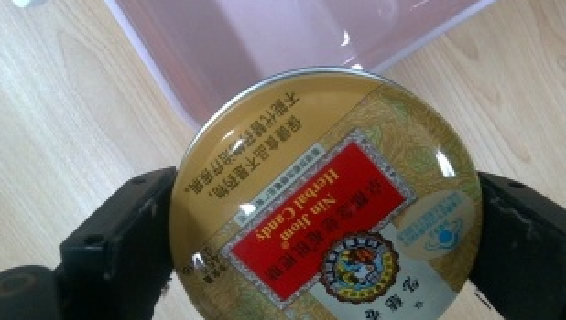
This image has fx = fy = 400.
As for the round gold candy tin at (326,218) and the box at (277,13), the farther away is the box.
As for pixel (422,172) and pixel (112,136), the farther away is pixel (112,136).
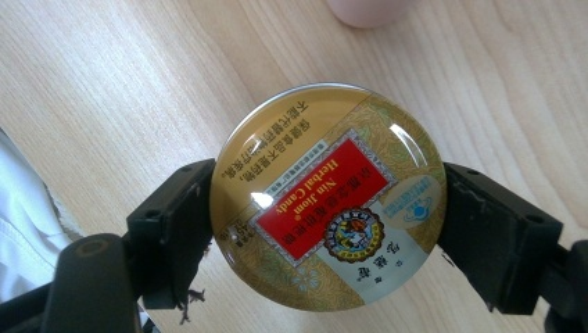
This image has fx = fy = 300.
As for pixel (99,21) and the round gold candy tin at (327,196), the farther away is pixel (99,21).
